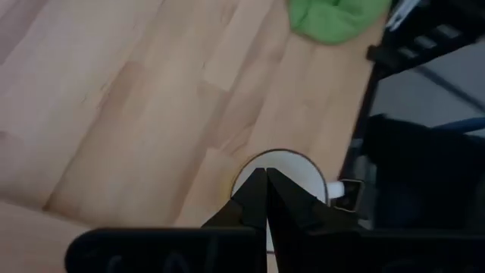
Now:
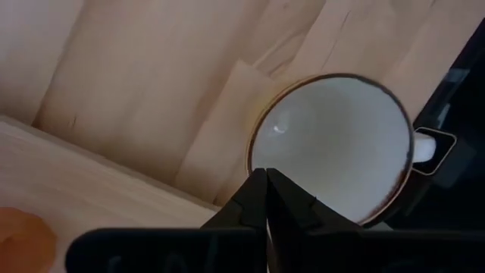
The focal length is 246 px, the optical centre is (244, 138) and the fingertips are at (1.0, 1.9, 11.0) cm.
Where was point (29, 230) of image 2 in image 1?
out of view
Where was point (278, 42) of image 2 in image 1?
[235, 132]
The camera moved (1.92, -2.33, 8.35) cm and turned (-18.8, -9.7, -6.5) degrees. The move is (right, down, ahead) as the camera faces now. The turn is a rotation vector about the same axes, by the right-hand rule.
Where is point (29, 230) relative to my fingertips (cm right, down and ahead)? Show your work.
Same point in image 1: out of view, so can't triangulate
Depth ~ 18.0 cm
Right of the camera ~ -15.9 cm
Down from the camera ~ 6.8 cm
Offset = (right, down, depth) - fingertips = (-15.9, 6.8, 18.0) - (1.0, 1.9, 11.0) = (-16.9, 4.9, 7.0) cm
Would the fingertips close on that exact spot? no
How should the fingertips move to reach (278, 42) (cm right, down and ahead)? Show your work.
Same point in image 1: (235, 132)
Lens distortion: small
Corrected for the turn = (235, 132) rotated by (18.8, 9.7, 6.5) degrees = (284, 48)
Disparity in x = 284 - 278 = 6 px, too small to triangulate
Depth ~ 23.7 cm
Right of the camera ~ 3.3 cm
Down from the camera ~ -9.4 cm
Offset = (right, down, depth) - fingertips = (3.3, -9.4, 23.7) - (1.0, 1.9, 11.0) = (2.3, -11.3, 12.7) cm
Would the fingertips close on that exact spot? no
